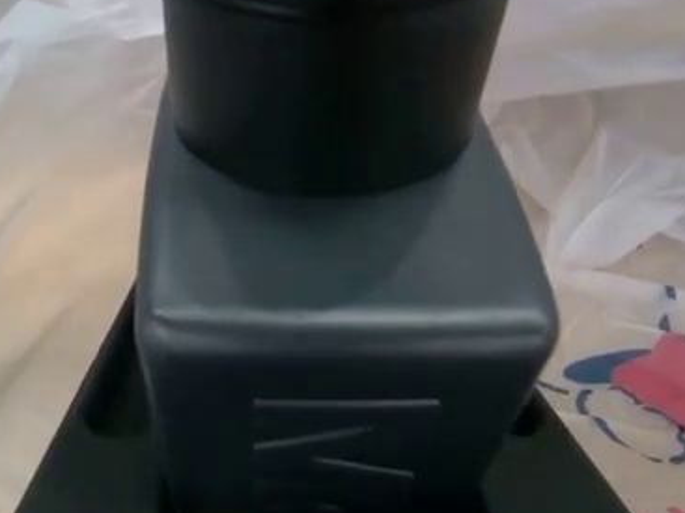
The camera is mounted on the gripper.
Judging by eye, the spot at (x=516, y=55) is 18.1 cm from the camera.
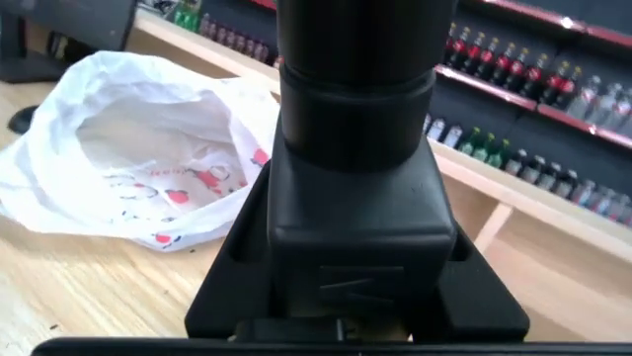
Judging by eye, the black bottle located at (x=460, y=48) is 196.8 cm from the camera.
